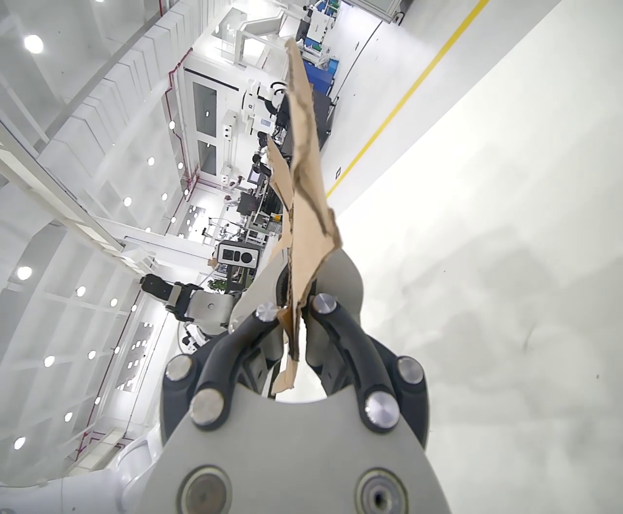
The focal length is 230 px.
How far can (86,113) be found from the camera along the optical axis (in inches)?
139.05

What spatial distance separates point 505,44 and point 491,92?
1232 millimetres

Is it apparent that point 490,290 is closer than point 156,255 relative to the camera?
Yes

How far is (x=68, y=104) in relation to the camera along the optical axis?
3.51 meters

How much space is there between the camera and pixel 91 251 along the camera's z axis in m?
4.43

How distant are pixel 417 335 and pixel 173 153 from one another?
7.72 meters

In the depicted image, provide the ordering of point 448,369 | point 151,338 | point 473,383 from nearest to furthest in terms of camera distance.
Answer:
1. point 473,383
2. point 448,369
3. point 151,338

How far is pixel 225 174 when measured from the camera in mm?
6663

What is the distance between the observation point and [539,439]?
0.13m

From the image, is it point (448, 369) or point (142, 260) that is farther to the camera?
point (142, 260)

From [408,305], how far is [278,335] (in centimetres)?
25.1

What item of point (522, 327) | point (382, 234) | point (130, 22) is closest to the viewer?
point (522, 327)

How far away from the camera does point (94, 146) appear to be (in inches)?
152.51

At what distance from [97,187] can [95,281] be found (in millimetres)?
2011

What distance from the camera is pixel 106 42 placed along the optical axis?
3.67 metres

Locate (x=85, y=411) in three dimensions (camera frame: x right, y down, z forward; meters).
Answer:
(-4.567, 3.449, 4.351)

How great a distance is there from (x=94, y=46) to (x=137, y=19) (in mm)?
1199

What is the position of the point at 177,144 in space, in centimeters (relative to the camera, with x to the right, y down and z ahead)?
(-363.3, -290.0, 644.0)

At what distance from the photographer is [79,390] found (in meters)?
4.35

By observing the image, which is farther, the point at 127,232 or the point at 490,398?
the point at 127,232

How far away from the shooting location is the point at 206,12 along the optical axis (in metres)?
5.20

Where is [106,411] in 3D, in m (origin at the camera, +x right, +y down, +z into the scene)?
(-4.207, 3.500, 4.512)

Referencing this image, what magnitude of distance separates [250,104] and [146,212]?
4.62 meters
